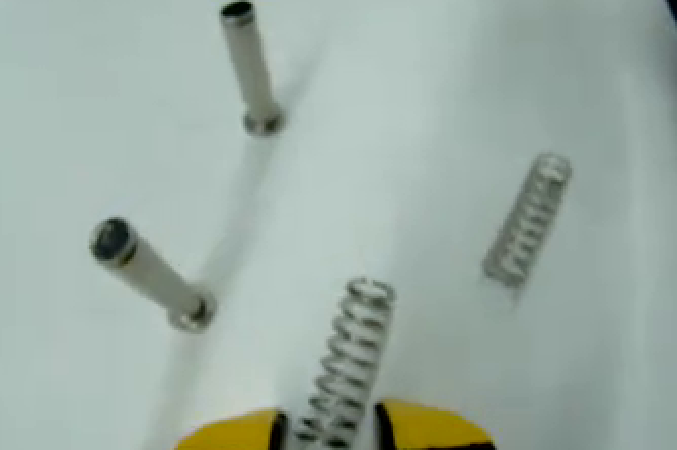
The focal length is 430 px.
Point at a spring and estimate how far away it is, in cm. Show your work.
Position in the image: (359, 331)
Opposite edges: (326, 355), (376, 372)
Size in the image = sqrt((376 - 326)^2 + (372 - 355)^2) = 53 px
Real size ≈ 1.6 cm
Distance from the camera = focal length * real size / size in the image = 430 * 1.6 / 53 = 13.0 cm
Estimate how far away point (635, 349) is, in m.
0.12
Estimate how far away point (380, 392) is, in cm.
12.3
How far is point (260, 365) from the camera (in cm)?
12.9
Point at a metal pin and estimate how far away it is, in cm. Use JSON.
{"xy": [264, 118], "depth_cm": 16.7}
